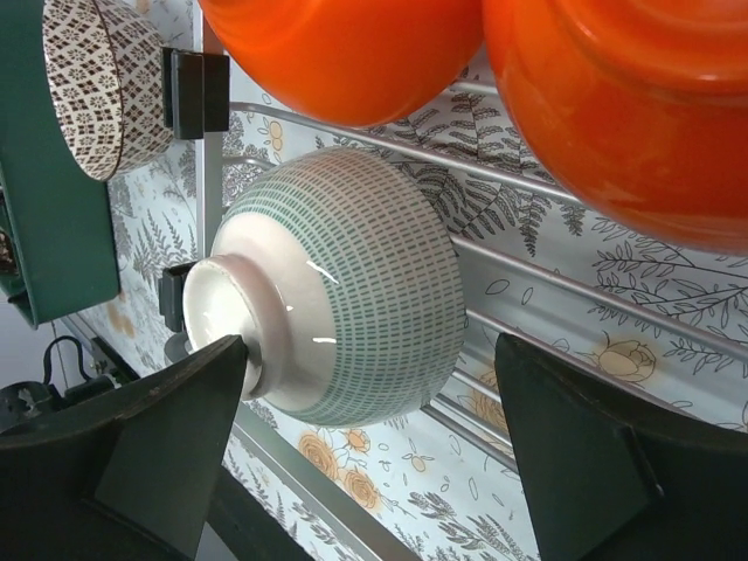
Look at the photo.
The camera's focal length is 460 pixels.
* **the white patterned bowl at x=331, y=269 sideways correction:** left 0.01 meters
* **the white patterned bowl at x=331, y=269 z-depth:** 0.13 meters
